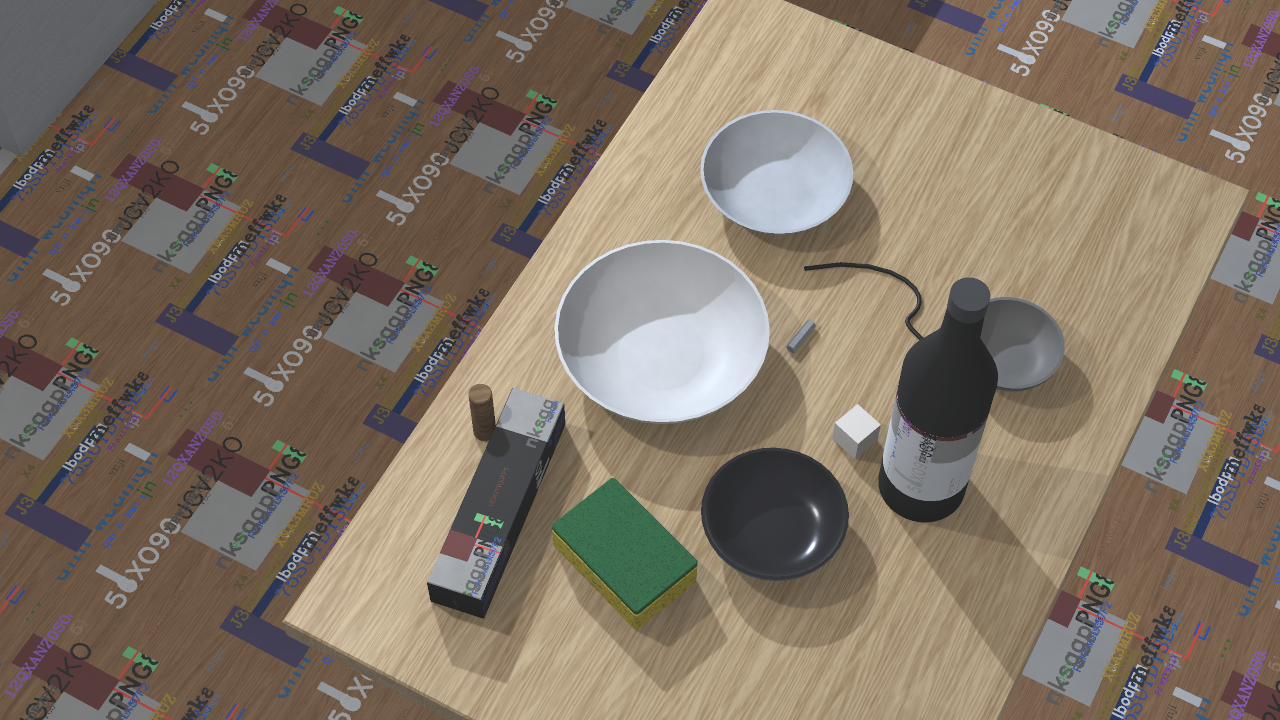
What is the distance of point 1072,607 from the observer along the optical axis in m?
2.634

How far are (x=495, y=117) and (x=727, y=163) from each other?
1121 millimetres

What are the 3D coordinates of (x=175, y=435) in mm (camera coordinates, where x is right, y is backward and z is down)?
(-617, -2759, 100)

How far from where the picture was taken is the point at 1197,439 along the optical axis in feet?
9.060

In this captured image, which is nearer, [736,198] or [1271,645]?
[736,198]

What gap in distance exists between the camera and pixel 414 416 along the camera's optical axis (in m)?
2.775

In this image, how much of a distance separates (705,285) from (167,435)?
1123 millimetres

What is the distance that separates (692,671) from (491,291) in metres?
1.244

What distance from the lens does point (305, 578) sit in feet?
8.699

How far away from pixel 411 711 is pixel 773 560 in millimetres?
928

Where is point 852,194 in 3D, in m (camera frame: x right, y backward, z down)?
(0.201, -1.964, -0.156)

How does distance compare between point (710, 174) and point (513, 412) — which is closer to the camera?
point (513, 412)

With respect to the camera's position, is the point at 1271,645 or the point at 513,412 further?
the point at 1271,645

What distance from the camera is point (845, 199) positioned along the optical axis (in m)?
1.920

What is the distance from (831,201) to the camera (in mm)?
1940

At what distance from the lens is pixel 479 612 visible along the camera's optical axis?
1.727m

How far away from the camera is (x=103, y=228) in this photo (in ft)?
9.619
